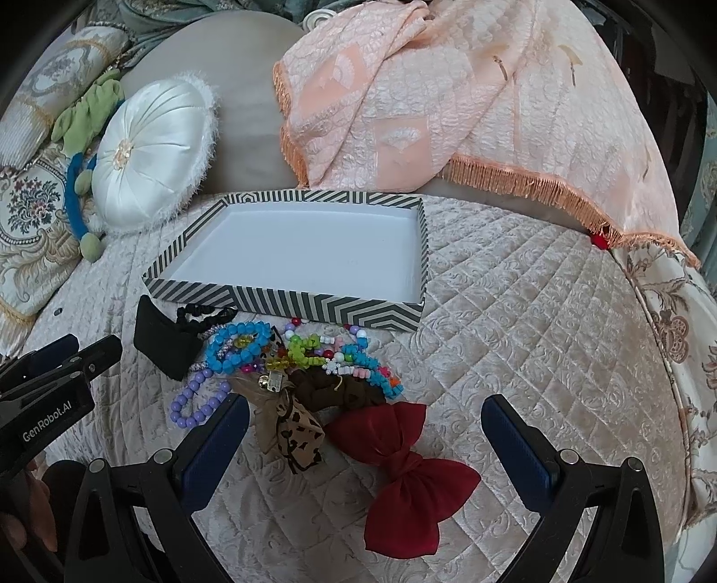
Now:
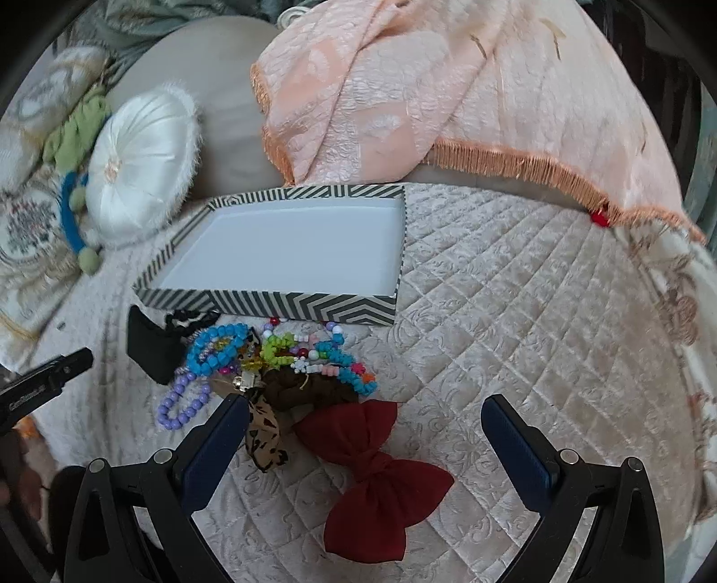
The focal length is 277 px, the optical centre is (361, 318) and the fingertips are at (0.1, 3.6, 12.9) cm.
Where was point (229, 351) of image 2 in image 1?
[254, 349]
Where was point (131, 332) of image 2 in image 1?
[139, 324]
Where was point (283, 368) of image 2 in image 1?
[311, 369]
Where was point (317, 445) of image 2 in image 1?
[350, 446]
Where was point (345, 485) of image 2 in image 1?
[375, 484]
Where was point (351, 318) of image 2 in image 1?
[376, 323]
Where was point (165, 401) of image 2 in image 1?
[179, 397]
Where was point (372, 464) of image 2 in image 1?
[406, 463]
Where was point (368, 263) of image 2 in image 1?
[387, 270]
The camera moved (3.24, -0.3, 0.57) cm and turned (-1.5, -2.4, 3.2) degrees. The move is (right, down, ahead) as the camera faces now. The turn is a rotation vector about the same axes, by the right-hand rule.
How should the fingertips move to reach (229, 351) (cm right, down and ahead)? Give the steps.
In image 1: (254, 349)
Lens distortion: too large to triangulate
Depth: about 20.6 cm
Right of the camera: about -10.7 cm
Down from the camera: about 2.7 cm
Offset = (right, down, depth) - fingertips = (-10.7, 2.7, 20.6) - (0.1, 3.6, 12.9) = (-10.8, -0.9, 7.7) cm
Between the fingers? no
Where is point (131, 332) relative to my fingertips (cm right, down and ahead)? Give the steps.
In image 1: (139, 324)
Lens distortion: too large to triangulate
Depth: about 22.3 cm
Right of the camera: about -24.9 cm
Down from the camera: about 1.6 cm
Offset = (right, down, depth) - fingertips = (-24.9, 1.6, 22.3) - (0.1, 3.6, 12.9) = (-25.0, -2.0, 9.4) cm
Between the fingers? no
